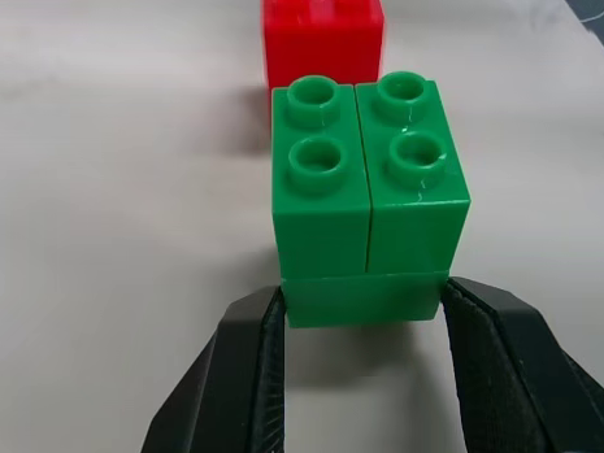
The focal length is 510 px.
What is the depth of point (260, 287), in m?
0.113
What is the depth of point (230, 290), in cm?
11.3
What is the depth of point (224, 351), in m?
0.081
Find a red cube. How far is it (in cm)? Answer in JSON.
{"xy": [324, 26], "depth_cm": 12.6}
